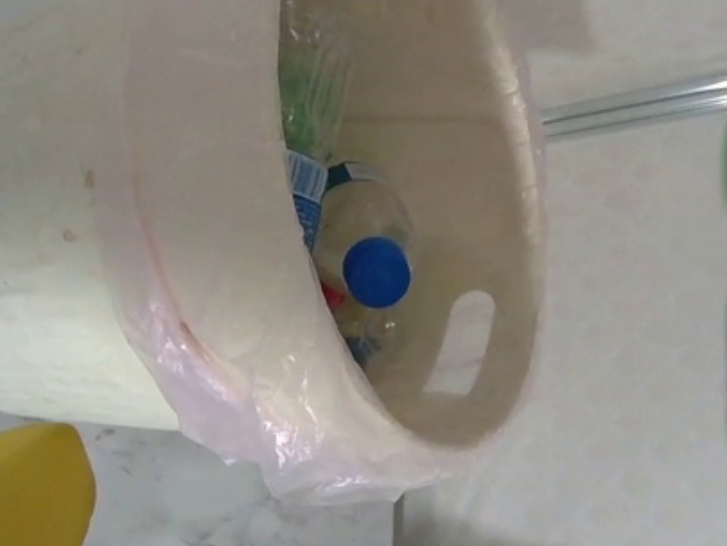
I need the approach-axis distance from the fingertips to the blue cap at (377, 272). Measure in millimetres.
209mm.
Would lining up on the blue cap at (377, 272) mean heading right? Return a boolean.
False
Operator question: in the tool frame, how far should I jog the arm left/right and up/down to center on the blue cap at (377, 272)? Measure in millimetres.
Left: 31mm, then down: 98mm.
